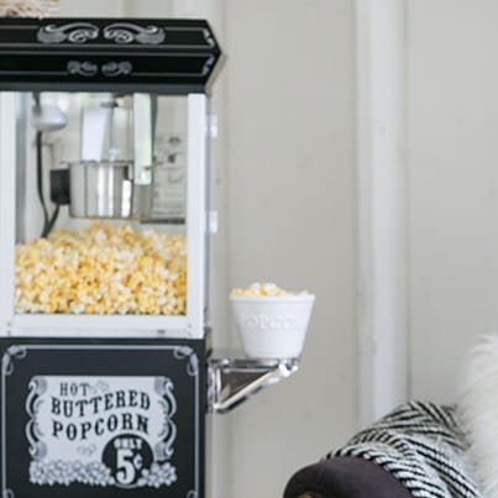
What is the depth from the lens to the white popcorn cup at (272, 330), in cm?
444.2
